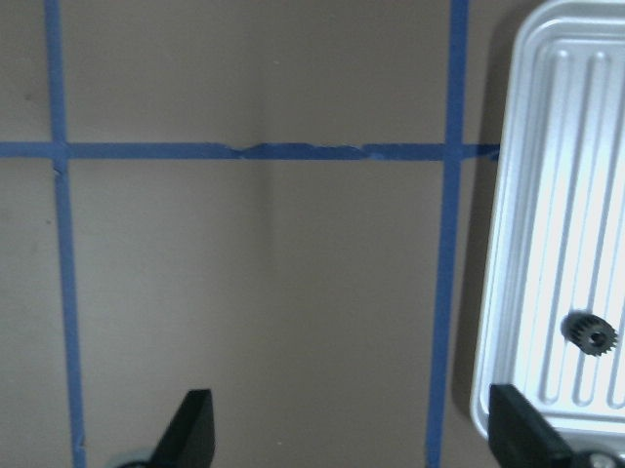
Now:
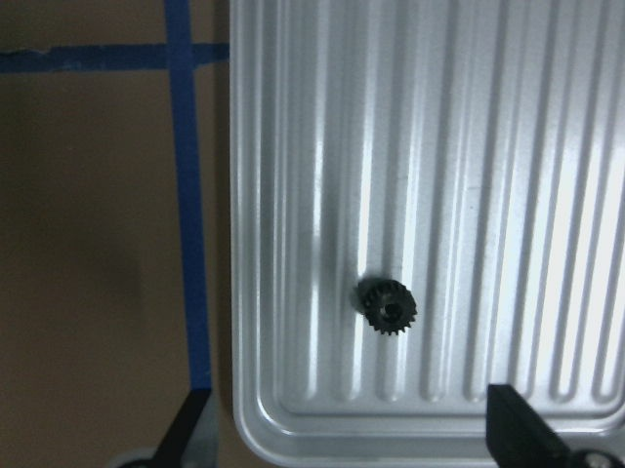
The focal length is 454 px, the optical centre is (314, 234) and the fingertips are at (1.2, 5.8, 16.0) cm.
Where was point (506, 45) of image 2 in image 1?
out of view
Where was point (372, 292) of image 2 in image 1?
[582, 324]
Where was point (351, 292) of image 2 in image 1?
[561, 323]
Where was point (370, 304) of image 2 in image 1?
[581, 332]
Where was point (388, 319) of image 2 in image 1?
[593, 344]
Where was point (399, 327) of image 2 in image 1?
[602, 350]
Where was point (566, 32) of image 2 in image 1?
out of view
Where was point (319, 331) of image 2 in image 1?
[534, 350]
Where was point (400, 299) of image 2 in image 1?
[604, 330]
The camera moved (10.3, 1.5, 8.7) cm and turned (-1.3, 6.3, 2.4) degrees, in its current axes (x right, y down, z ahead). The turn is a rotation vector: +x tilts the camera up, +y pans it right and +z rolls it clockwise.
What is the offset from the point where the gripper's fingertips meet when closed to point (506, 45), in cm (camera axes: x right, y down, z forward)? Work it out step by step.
Match in image 1: out of view, so can't triangulate
Depth by eye ~ 18.1 cm
Right of the camera = (x - centre x) * depth / focal length = (506 - 314) * 18.1 / 454 = 7.7 cm
Down from the camera = (y - centre y) * depth / focal length = (45 - 234) * 18.1 / 454 = -7.5 cm
From the fingertips = (right, down, depth) - fingertips = (7.7, -7.5, 18.1) - (1.2, 5.8, 16.0) = (6.5, -13.3, 2.1) cm
Would the fingertips close on that exact spot? no
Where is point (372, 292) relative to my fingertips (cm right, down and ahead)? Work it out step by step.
Match in image 1: (582, 324)
Lens distortion: small
Corrected for the turn = (582, 324) rotated by (1.3, -6.3, -2.4) degrees = (521, 299)
Disparity in x = 521 - 372 = 149 px
Pixels from centre = 521 - 314 = 207 px
Depth = (focal length * move right - pixels from centre * move ahead) / disparity = (454 * 10.3 - 207 * 8.7) / 149 = (4676.2 - 1800.9) / 149 = 2875.3 / 149 = 19.3 cm
Right of the camera = (x - centre x) * depth / focal length = (372 - 314) * 19.3 / 454 = 2.5 cm
Down from the camera = (y - centre y) * depth / focal length = (292 - 234) * 19.3 / 454 = 2.5 cm
From the fingertips = (right, down, depth) - fingertips = (2.5, 2.5, 19.3) - (1.2, 5.8, 16.0) = (1.3, -3.3, 3.3) cm
Would the fingertips close on that exact spot? no
